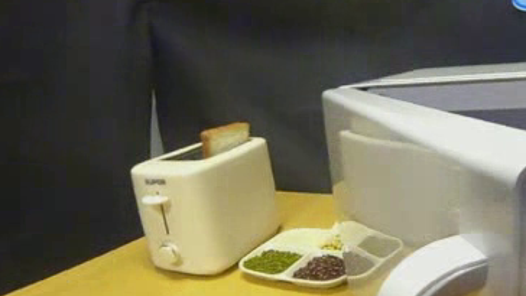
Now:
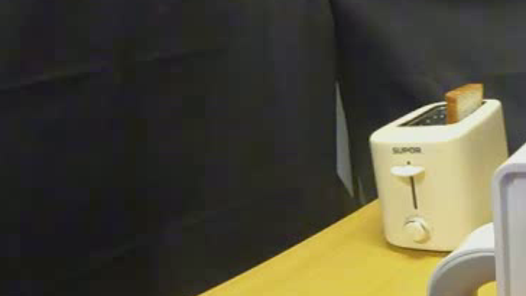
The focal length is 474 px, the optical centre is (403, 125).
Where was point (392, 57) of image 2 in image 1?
[199, 91]
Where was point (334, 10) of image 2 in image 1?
[153, 44]
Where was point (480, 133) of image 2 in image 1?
[227, 168]
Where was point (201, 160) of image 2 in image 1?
[20, 184]
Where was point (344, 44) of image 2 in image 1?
[159, 76]
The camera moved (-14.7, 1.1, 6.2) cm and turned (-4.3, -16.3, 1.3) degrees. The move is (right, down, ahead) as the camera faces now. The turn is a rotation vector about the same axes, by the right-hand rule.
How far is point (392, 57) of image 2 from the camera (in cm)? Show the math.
In image 1: (199, 91)
Lens distortion: too large to triangulate
Depth ≈ 104.7 cm
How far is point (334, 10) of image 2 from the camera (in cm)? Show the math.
In image 1: (153, 44)
Lens distortion: too large to triangulate
Depth ≈ 110.2 cm
